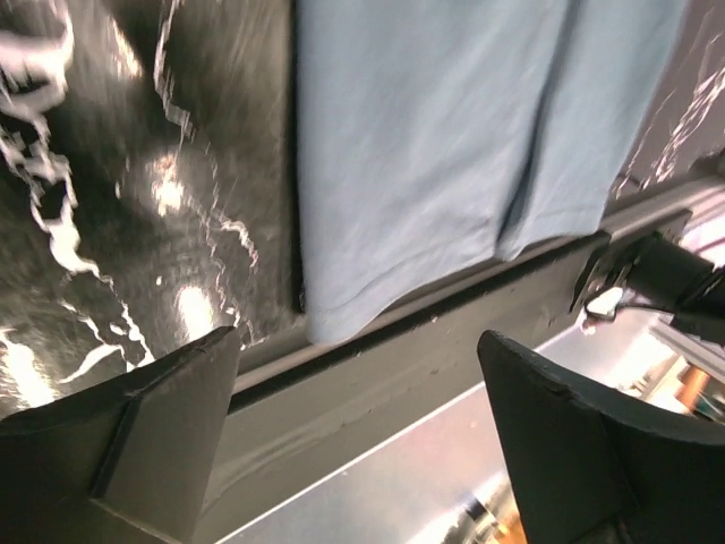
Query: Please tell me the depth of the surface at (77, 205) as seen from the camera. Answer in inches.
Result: The camera sees the surface at (77, 205) at a depth of 5.3 inches.
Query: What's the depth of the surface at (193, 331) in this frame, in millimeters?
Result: Looking through the camera, the surface at (193, 331) is about 187 millimeters away.
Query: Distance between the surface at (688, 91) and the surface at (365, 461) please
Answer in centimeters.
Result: The surface at (688, 91) and the surface at (365, 461) sit about 38.9 centimeters from each other.
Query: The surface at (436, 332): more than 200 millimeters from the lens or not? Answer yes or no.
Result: yes
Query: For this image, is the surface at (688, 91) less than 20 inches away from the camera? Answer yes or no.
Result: yes
